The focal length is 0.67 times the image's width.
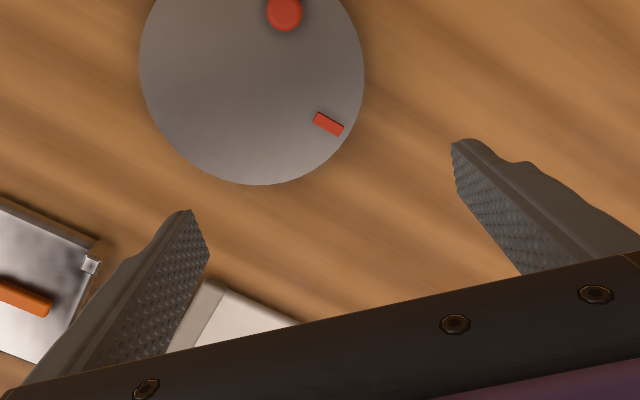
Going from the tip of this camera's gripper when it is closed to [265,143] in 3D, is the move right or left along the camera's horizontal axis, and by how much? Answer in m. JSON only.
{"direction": "left", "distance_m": 0.038}

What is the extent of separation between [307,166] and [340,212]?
2.15 inches

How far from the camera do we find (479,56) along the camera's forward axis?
11.34 inches

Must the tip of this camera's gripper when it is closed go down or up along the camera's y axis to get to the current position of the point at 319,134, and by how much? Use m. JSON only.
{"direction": "up", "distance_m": 0.044}

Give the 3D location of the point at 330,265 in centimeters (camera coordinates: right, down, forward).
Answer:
(0.8, 5.2, 34.9)

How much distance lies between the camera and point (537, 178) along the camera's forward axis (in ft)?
0.414

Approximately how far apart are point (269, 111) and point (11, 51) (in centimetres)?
17.5

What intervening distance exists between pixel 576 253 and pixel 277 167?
221 millimetres

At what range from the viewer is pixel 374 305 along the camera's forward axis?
14.31 inches

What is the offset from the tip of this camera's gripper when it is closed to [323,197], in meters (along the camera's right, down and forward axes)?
(0.001, -0.003, 0.141)

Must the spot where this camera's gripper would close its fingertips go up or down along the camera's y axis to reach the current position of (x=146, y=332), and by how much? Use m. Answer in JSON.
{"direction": "down", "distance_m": 0.039}

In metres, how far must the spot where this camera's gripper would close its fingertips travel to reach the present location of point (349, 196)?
0.142

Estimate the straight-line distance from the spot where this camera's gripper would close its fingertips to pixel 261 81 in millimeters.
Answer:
121

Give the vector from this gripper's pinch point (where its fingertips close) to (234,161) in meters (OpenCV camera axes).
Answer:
(-0.059, -0.027, 0.107)

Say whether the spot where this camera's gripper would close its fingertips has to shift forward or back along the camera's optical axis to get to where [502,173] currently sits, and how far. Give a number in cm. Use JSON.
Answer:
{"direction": "back", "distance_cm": 5.1}

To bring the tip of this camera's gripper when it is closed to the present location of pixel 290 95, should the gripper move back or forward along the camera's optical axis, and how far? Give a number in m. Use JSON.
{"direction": "forward", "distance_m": 0.090}

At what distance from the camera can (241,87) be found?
0.274m

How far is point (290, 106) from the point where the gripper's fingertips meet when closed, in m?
0.113

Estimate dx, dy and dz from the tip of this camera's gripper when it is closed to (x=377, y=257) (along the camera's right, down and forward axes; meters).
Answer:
(0.044, 0.045, 0.160)

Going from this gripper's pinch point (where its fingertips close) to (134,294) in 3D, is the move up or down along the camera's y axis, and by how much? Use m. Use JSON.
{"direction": "down", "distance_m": 0.027}
